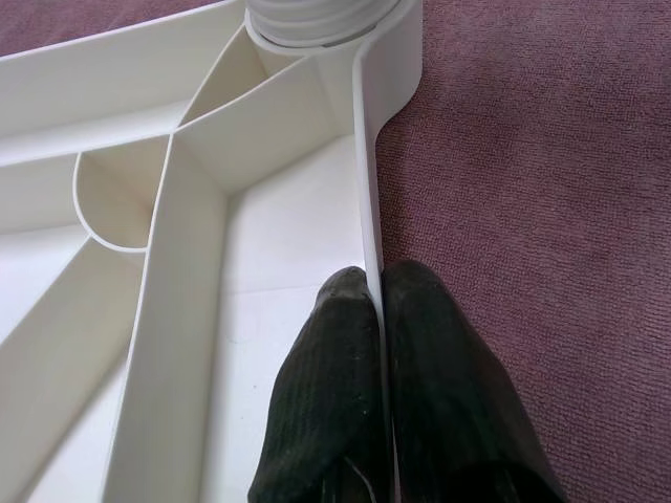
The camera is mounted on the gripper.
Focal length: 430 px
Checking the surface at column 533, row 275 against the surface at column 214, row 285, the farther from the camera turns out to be the surface at column 214, row 285.
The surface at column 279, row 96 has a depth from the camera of fourteen centimetres.
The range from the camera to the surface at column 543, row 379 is eleven centimetres.
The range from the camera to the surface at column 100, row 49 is nineteen centimetres.
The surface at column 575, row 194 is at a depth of thirteen centimetres.
